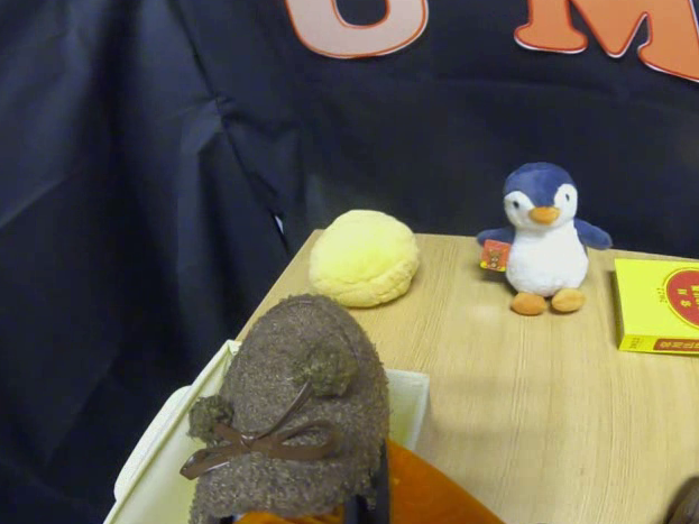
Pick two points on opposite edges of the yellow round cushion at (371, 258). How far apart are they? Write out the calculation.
True size ≈ 15.3 cm
Edge pixels: (310, 258), (417, 258)
Size in the image = 417 − 310 = 107 px
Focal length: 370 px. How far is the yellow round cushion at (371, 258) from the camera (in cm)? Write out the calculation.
Distance from the camera = focal length × true size ÷ size in the image = 370 × 15.3 ÷ 107 = 52.9 cm
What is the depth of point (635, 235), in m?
0.58
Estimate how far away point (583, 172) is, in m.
0.56
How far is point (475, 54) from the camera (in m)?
0.48
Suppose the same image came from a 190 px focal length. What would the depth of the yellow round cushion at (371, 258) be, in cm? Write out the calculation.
Distance from the camera = focal length × true size ÷ size in the image = 190 × 15.3 ÷ 107 = 27.2 cm
